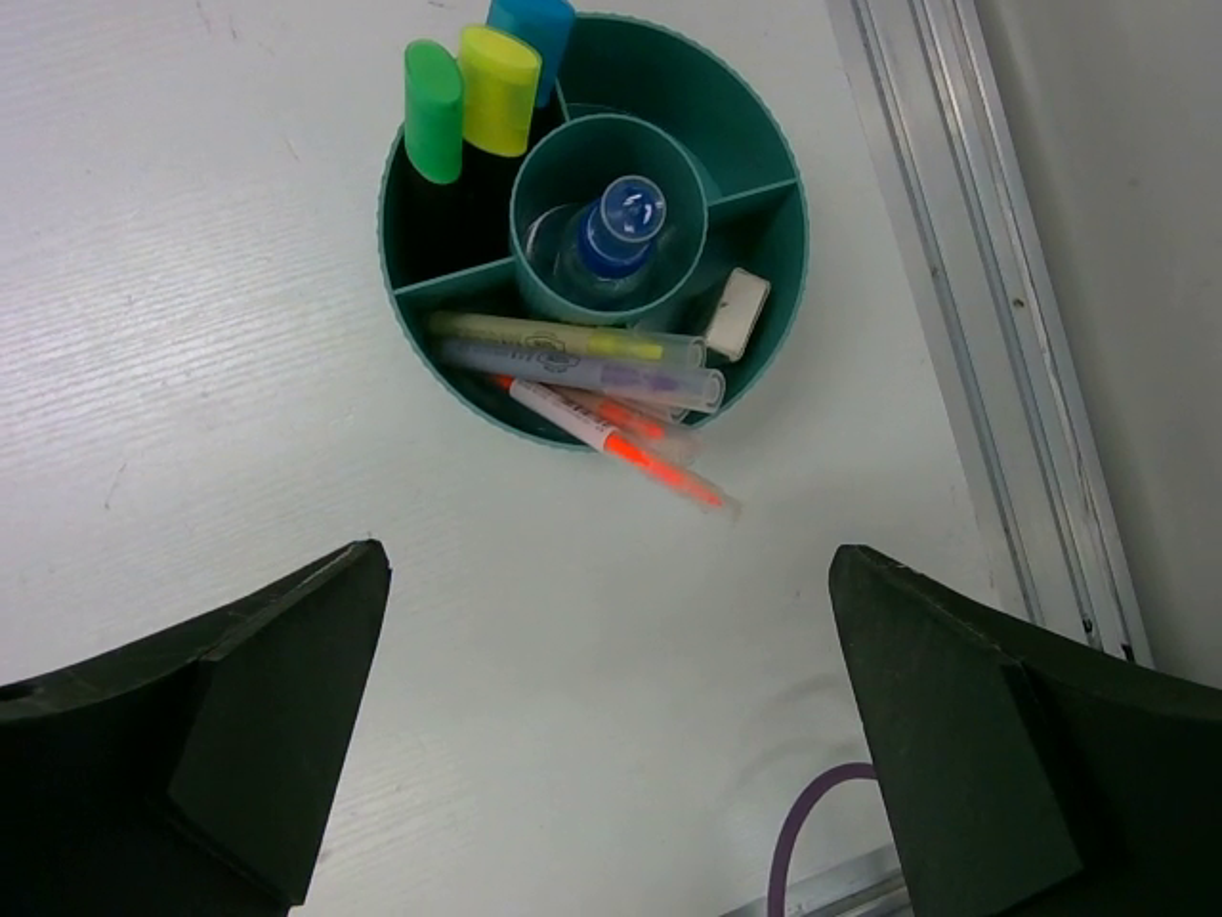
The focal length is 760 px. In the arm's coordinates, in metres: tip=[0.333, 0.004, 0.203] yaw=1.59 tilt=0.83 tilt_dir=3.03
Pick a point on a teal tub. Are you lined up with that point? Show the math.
Teal tub: pixel (401, 300)
Where the gripper would land if lowered straight down: (551, 484)
Error right in the image ~ -0.054 m
Error up in the image ~ 0.069 m
Image right, in the arm's axes = (cos(yaw), sin(yaw)) = (cos(1.59), sin(1.59)) = (-0.019, 1.000)
Image up, in the arm's axes = (-sin(yaw), cos(yaw)) = (-1.000, -0.019)
Move = error right * image right + error up * image up = -0.054 * (-0.019, 1.000) + 0.069 * (-1.000, -0.019) = (-0.068, -0.055) m
New position = tip + move = (0.333, 0.004) + (-0.068, -0.055) = (0.265, -0.051) m
Distance to move = sqrt((-0.068)**2 + (-0.055)**2) = 0.087 m
Lined up (within 0.02 m)? 0.087 >= 0.02, so no
